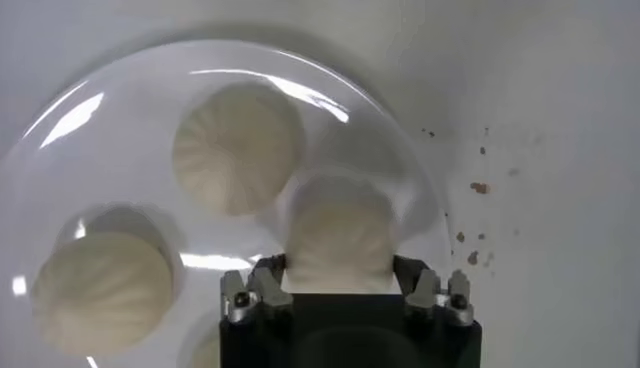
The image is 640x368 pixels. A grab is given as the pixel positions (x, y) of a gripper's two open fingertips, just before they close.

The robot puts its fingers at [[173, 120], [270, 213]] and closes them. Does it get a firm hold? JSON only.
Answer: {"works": true}

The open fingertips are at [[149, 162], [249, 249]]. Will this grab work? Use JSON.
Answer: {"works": false, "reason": "slips"}

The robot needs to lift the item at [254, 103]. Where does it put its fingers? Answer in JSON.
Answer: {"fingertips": [[181, 112], [289, 192]]}

